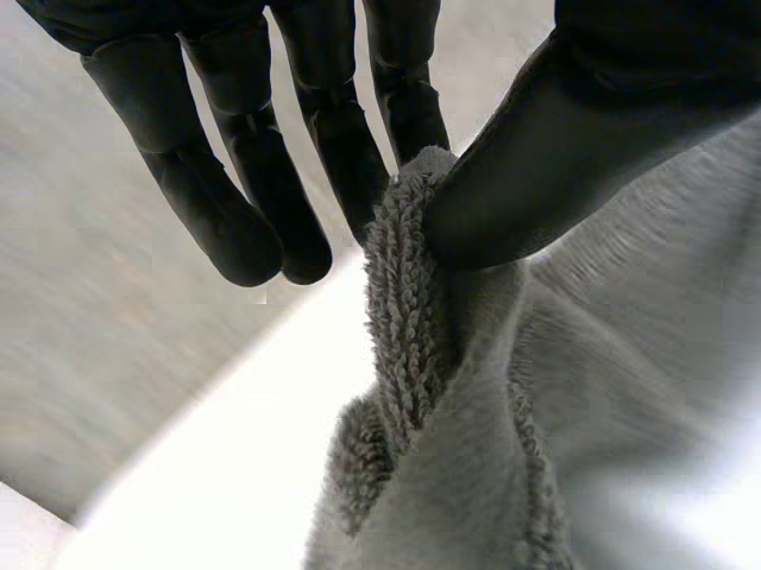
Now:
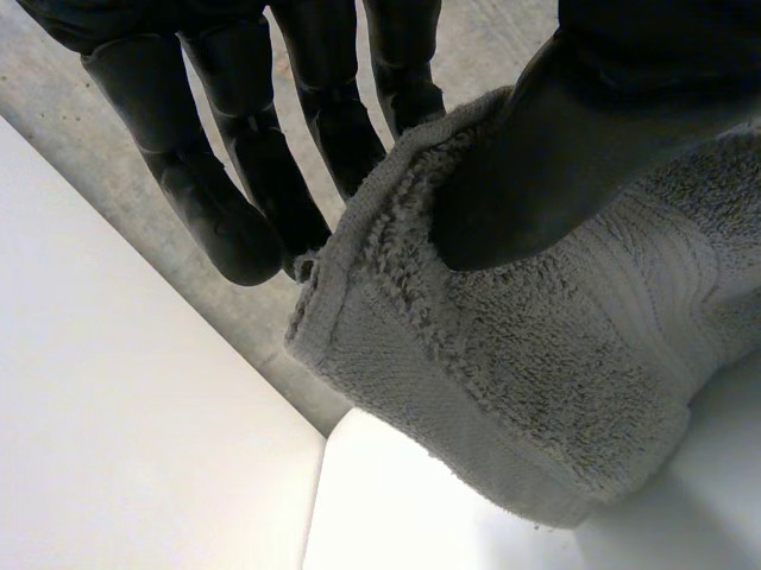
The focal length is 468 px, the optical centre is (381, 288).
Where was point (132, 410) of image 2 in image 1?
out of view
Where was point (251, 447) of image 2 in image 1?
out of view
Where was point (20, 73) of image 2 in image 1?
out of view
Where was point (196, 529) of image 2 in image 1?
out of view
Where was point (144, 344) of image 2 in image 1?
out of view
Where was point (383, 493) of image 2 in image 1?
out of view
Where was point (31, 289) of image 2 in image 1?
out of view
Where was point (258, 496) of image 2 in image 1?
out of view
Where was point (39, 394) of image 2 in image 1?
out of view
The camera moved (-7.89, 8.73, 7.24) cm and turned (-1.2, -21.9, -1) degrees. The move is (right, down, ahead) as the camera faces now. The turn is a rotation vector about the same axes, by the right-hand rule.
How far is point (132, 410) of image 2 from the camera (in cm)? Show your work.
In image 1: out of view, so can't triangulate
Estimated depth ≈ 42.0 cm
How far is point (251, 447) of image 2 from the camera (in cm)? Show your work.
In image 1: out of view, so can't triangulate
Estimated depth ≈ 51.8 cm
